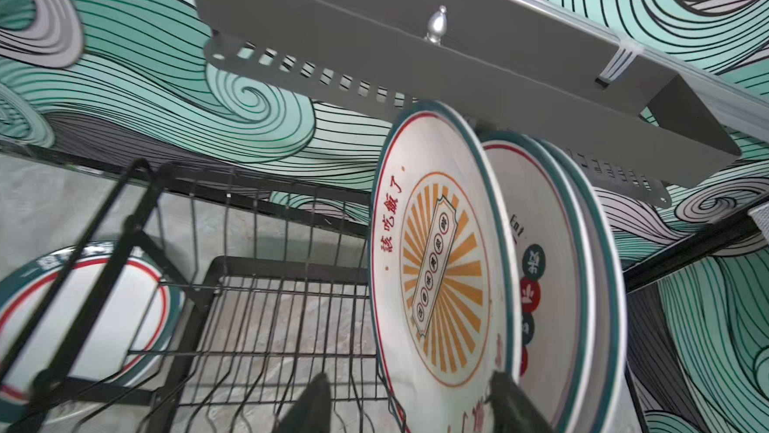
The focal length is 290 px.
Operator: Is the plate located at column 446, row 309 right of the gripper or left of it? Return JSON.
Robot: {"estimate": "right"}
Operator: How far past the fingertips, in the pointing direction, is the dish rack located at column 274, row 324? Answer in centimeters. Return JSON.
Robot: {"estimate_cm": 24.9}
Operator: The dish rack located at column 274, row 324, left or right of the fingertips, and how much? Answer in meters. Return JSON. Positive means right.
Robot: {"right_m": -0.189}
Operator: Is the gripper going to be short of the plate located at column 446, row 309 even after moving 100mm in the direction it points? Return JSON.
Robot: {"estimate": false}
